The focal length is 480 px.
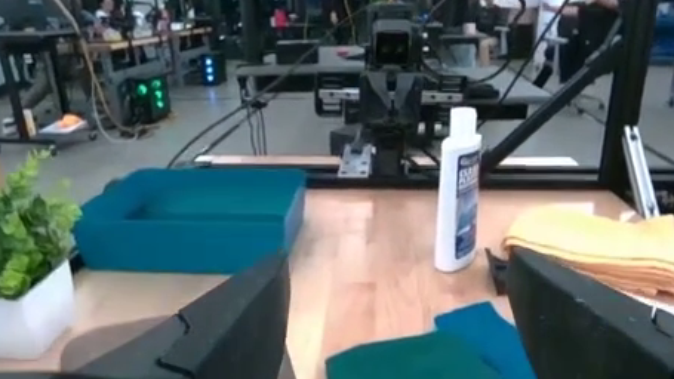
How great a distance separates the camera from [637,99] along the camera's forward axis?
70.6 centimetres

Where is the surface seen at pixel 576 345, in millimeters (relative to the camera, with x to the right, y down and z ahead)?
(40, 26, 78)

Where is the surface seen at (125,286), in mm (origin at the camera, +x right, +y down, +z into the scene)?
(-233, 107, 535)

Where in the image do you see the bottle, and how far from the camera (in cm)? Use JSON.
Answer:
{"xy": [458, 193], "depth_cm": 50.6}

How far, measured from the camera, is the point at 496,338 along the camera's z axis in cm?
40.6

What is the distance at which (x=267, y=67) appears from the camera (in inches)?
47.75

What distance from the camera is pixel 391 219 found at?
675 millimetres

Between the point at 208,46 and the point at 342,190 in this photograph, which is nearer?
the point at 342,190

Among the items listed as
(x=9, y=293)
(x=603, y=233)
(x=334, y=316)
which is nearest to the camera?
(x=9, y=293)

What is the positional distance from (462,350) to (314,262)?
0.234 meters

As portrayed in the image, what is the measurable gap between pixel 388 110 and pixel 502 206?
28.8 centimetres

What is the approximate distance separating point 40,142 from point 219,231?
172.66 inches

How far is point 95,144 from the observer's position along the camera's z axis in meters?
4.208

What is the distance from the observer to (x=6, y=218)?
380 mm

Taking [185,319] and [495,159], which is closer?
[185,319]

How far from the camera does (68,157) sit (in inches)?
151.80

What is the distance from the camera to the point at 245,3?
120.8 centimetres

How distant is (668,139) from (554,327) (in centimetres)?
412.0
